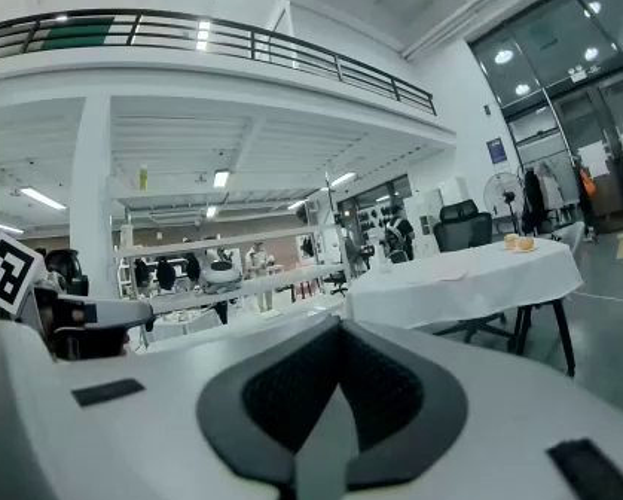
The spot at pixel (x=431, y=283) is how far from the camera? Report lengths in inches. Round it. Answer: approx. 38 in
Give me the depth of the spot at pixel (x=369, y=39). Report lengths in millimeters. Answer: approx. 3215 mm
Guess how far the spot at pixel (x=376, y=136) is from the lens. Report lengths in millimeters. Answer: approx. 3393 mm
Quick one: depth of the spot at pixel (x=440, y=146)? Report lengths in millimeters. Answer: approx. 3673 mm
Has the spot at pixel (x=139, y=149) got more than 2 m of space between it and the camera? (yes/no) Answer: yes
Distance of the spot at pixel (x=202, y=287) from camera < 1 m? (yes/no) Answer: no
